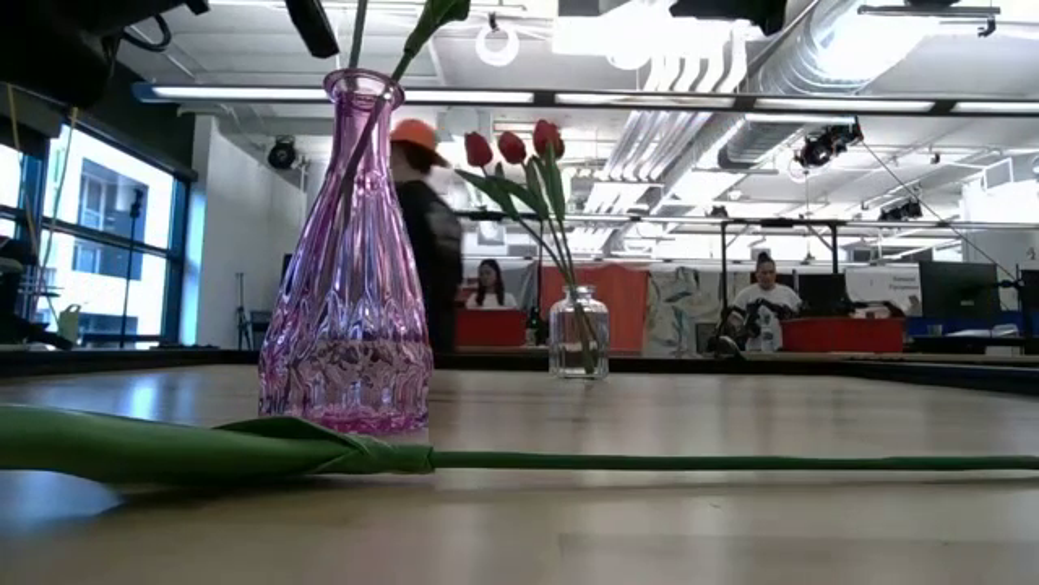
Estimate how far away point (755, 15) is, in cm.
47.9
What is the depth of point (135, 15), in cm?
31.7
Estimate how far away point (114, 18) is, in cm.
31.3
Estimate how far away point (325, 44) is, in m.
0.379
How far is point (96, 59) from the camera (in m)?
0.310
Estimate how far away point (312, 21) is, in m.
0.360
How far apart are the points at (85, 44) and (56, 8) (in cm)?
2.0
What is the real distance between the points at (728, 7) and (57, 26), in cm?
48.8
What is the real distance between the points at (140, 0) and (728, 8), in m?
0.450
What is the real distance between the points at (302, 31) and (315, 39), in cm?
0.9
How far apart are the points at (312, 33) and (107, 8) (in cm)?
11.4
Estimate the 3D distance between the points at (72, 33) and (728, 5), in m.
0.482
